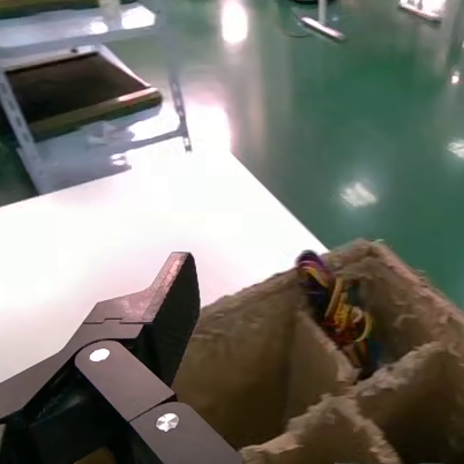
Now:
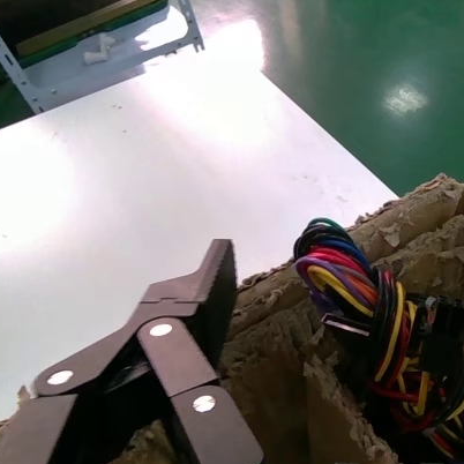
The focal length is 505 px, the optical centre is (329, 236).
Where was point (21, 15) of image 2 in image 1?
[35, 99]
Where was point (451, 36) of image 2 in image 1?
[399, 143]
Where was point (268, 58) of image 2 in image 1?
[241, 149]
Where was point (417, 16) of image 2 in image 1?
[371, 125]
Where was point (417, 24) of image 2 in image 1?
[371, 132]
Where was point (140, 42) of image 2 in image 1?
[136, 131]
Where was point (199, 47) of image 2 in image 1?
[186, 140]
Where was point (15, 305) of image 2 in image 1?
[60, 325]
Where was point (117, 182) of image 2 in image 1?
[138, 242]
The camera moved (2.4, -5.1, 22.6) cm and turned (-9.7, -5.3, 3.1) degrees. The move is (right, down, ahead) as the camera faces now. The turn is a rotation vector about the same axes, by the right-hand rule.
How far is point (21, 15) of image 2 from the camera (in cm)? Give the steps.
In image 1: (35, 99)
Lens distortion: small
Corrected for the turn = (35, 99) rotated by (9.7, 5.3, -3.1) degrees = (70, 27)
Disparity in x = 70 − 21 = 49 px
Pixels from centre = 70 − 329 = -259 px
Depth = (focal length × move right − pixels from centre × move ahead) ÷ disparity = (505 × 2.4 − (-259) × 22.6) ÷ 49 = (1212 − (-5853.4)) ÷ 49 = 7065.4 ÷ 49 = 144.2 cm
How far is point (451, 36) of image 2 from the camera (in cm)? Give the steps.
In image 1: (399, 143)
Lens distortion: small
Corrected for the turn = (399, 143) rotated by (9.7, 5.3, -3.1) degrees = (444, 43)
Disparity in x = 444 − 451 = -7 px, too small to triangulate
Estimated depth ≈ 193.1 cm
